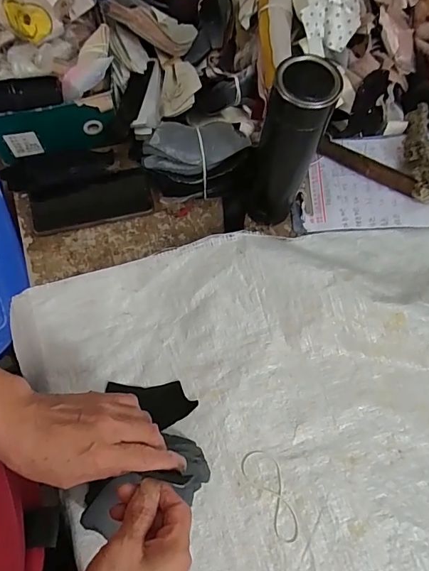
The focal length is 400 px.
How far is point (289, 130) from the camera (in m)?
0.444
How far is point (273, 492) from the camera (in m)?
0.451
